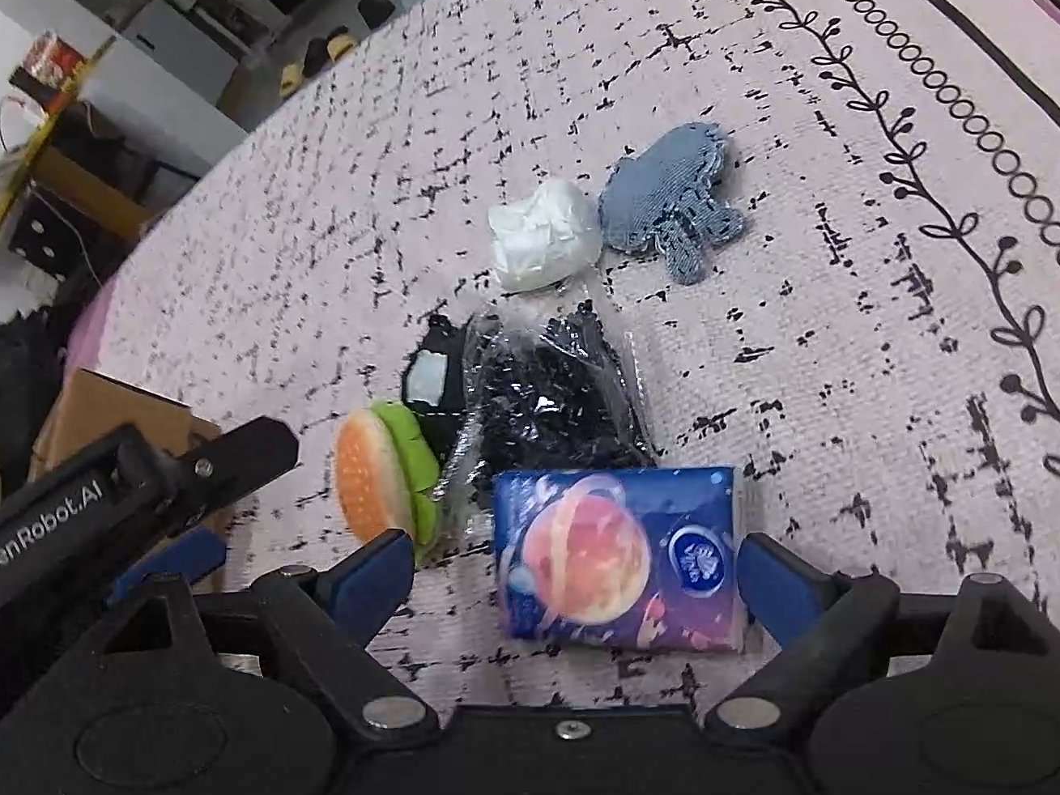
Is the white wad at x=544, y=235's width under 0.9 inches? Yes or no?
No
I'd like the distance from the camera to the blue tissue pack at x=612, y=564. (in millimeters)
From where the picture was taken, the blue tissue pack at x=612, y=564 is about 155 millimeters away.
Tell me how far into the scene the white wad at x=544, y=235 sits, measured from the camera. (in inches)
Seen from the camera, the white wad at x=544, y=235 lies at a depth of 8.5 inches.
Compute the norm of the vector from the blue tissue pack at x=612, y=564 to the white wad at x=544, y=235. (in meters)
The actual distance between the blue tissue pack at x=612, y=564 and the white wad at x=544, y=235 is close to 0.122 meters.
